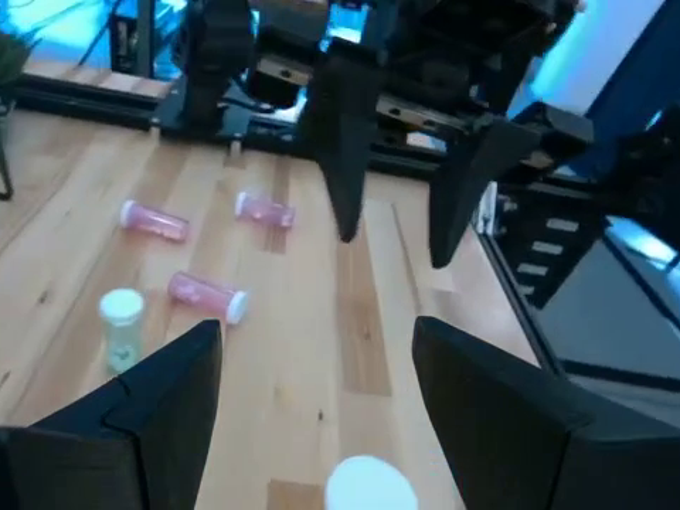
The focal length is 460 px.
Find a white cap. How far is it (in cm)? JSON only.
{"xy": [366, 483], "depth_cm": 22.1}
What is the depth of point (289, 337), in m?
0.374
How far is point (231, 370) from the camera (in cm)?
33.9
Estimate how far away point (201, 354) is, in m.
0.086
